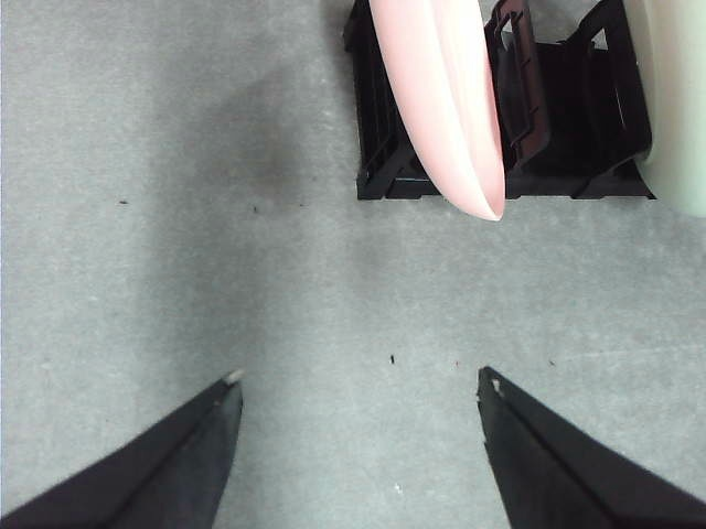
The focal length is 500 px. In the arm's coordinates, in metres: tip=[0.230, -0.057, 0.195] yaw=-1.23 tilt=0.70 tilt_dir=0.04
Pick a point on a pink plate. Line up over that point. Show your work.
Pink plate: at (441, 99)
Where the gripper would land: (288, 408)
Offset right in the image ≈ 0.037 m
Offset up in the image ≈ 0.109 m
Image right, in the arm's axes = (cos(yaw), sin(yaw)) = (cos(-1.23), sin(-1.23)) = (0.334, -0.942)
Image up, in the arm's axes = (-sin(yaw), cos(yaw)) = (0.942, 0.334)
Move = offset right × image right + offset up × image up = 0.037 × (0.334, -0.942) + 0.109 × (0.942, 0.334) = (0.115, 0.002) m
New position = tip + move = (0.230, -0.057) + (0.115, 0.002) = (0.345, -0.055) m
Distance to move = √(0.115² + 0.002²) = 0.115 m
Lined up before moving (within 0.02 m)? 0.115 ≥ 0.02, so no
